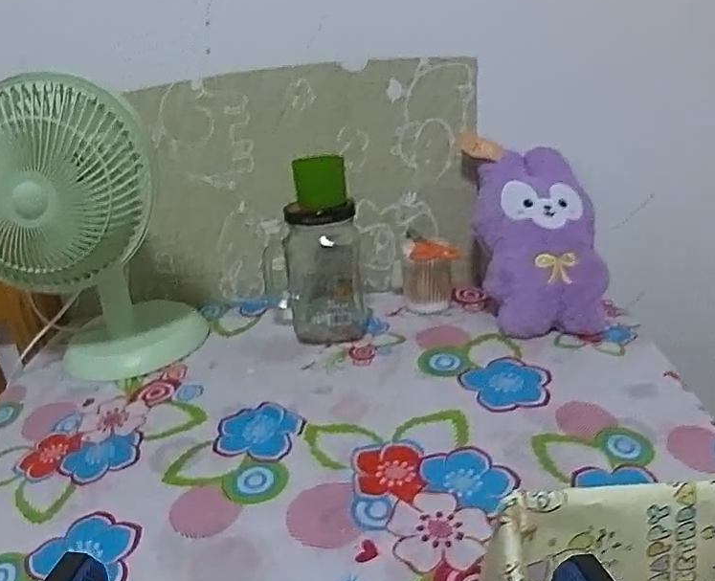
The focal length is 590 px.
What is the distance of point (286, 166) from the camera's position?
2.256ft

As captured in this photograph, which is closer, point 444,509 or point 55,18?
point 444,509

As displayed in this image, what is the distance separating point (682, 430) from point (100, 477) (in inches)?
18.80

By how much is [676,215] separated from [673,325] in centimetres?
16.0

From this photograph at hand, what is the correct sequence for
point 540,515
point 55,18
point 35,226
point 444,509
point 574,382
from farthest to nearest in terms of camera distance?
point 55,18 > point 574,382 > point 35,226 > point 444,509 > point 540,515

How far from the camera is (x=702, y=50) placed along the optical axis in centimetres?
61.7

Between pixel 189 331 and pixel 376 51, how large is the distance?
38.2 centimetres

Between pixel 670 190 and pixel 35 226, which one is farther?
pixel 670 190

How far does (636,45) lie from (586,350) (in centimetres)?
38.8

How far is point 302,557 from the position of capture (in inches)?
13.19

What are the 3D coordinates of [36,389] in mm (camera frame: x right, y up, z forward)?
(-349, -96, 569)

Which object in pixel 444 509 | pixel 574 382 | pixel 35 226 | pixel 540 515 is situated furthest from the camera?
pixel 574 382

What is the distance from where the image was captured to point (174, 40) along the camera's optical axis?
2.062 ft

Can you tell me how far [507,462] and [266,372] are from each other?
10.02 inches

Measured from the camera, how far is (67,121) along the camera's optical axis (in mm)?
445

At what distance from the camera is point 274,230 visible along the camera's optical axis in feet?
2.35

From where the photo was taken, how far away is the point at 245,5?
0.62 m

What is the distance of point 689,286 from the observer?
730 mm

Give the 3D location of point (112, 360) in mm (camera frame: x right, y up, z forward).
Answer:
(-257, -67, 581)

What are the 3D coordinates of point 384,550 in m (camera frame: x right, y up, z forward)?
(0.018, -0.159, 0.337)

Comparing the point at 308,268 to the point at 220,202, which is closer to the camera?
the point at 308,268

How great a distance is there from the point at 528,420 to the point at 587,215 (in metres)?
0.27

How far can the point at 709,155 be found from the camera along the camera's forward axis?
0.67 meters
